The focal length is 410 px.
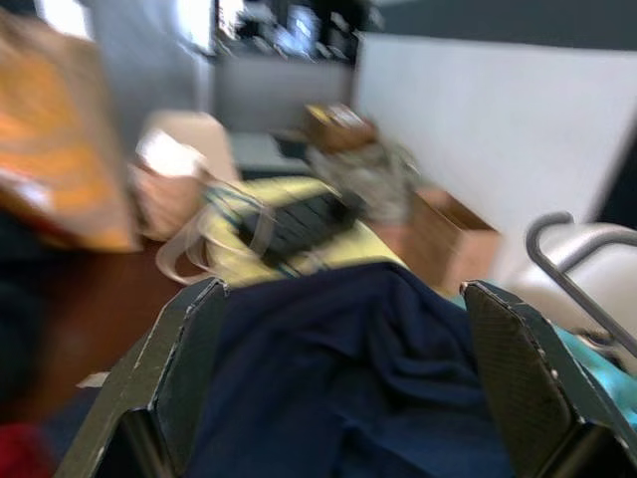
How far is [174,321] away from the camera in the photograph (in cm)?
8.2

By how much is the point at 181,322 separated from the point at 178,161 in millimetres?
650

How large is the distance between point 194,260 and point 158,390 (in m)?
0.57

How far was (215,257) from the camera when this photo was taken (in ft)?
1.96

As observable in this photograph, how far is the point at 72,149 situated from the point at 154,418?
1.871 feet

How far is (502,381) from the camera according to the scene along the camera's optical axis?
88 mm

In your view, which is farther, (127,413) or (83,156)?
(83,156)

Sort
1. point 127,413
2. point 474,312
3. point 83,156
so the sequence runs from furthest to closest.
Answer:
point 83,156 → point 474,312 → point 127,413

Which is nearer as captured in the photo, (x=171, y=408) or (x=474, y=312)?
(x=171, y=408)

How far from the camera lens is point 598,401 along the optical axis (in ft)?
0.22

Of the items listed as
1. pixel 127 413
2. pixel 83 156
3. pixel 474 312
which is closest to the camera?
pixel 127 413

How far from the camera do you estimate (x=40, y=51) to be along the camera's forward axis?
455mm

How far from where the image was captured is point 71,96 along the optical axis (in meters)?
0.50

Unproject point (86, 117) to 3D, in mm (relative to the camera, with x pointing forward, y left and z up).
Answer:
(535, 314, 161)

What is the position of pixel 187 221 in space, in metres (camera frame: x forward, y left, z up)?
(0.686, 0.228, 0.028)

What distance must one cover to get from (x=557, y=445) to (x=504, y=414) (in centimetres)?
1.8

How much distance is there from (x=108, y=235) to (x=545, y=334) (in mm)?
672

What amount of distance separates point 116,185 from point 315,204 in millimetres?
308

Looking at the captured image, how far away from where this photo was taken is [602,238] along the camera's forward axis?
702 millimetres

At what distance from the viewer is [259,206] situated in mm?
642

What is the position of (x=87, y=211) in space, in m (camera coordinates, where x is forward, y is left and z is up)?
(0.596, 0.348, 0.039)

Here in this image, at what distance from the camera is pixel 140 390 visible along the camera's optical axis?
0.222ft

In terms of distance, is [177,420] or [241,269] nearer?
[177,420]
